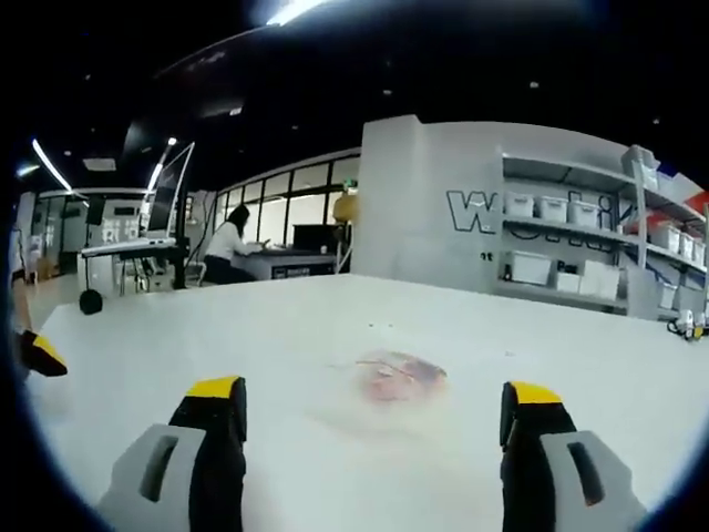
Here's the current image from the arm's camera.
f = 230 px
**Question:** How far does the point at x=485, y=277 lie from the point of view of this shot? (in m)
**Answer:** 2.2

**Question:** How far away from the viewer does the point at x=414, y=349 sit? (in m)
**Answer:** 0.3

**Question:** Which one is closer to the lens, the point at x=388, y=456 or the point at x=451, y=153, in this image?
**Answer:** point at x=388, y=456

